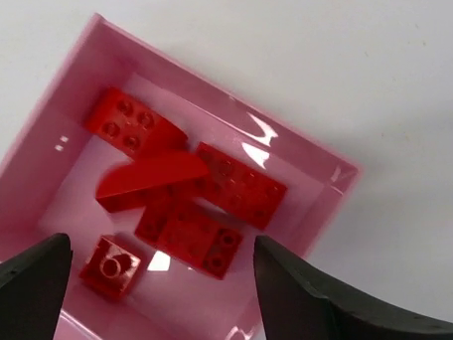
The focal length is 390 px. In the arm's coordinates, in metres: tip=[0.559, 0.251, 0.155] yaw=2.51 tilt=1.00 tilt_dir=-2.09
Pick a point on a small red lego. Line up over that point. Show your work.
Small red lego: pixel (112, 268)
Where the gripper would land: (196, 243)
Error right in the image ≈ -0.056 m
Error up in the image ≈ -0.016 m
Image right, in the arm's axes = (cos(yaw), sin(yaw)) = (cos(2.51), sin(2.51)) = (-0.807, 0.590)
Image up, in the arm's axes = (-sin(yaw), cos(yaw)) = (-0.590, -0.807)
Move = error right × image right + error up × image up = -0.056 × (-0.807, 0.590) + (-0.016) × (-0.590, -0.807) = (0.055, -0.020) m
Target = tip + move = (0.559, 0.251) + (0.055, -0.020) = (0.614, 0.231) m
Distance to move = √(0.055² + (-0.020)²) = 0.059 m
Lined up before the move (within 0.02 m)? 0.059 ≥ 0.02, so no
